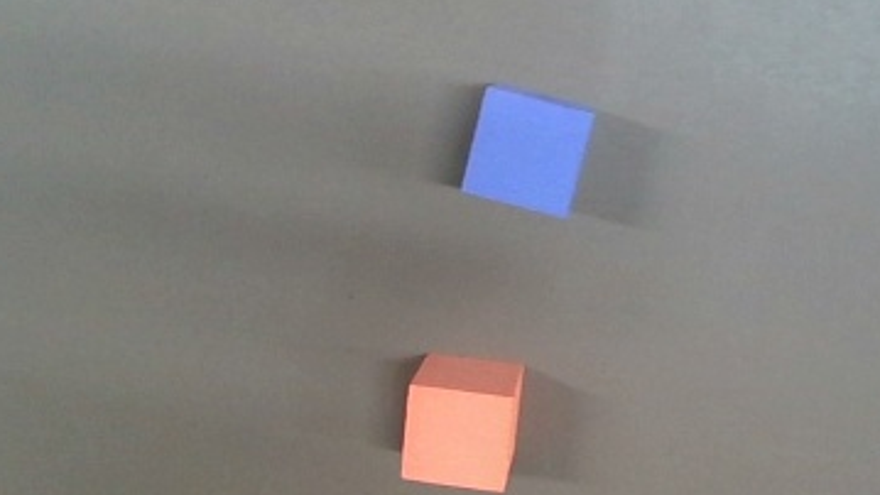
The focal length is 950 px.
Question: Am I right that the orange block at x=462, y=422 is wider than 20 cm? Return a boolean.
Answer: False

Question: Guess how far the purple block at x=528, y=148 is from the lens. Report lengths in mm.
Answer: 524 mm.

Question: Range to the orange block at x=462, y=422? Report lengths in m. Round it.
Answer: 0.56 m.

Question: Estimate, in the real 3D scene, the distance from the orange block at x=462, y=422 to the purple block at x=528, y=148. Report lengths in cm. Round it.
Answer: 17 cm.

